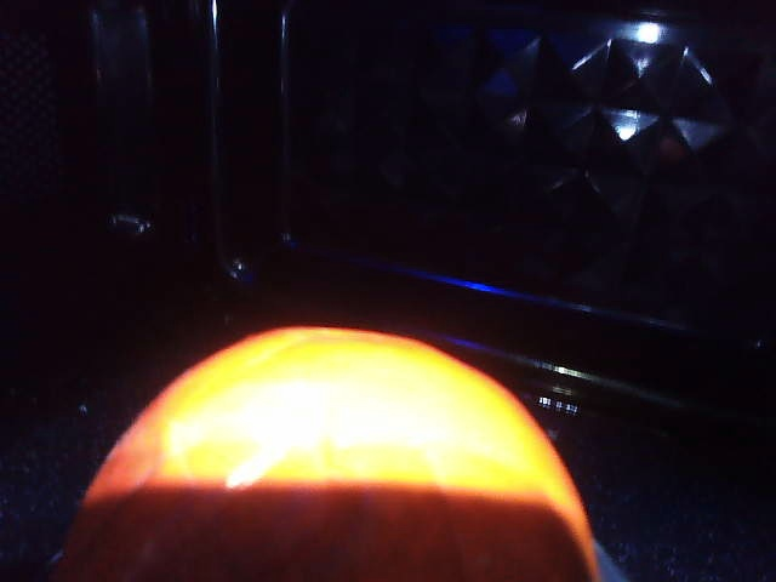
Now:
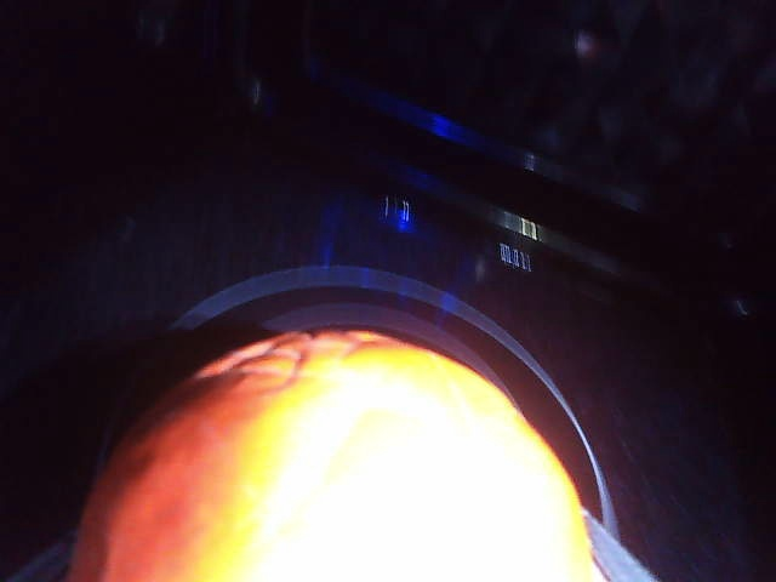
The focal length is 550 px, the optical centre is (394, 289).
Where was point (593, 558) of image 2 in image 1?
on the gripper
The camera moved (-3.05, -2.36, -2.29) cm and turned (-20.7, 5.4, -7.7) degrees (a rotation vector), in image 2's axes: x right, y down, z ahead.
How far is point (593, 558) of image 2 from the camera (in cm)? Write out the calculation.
In image 1: it moves with the camera, so can't triangulate
Estimated depth ≈ 8.2 cm
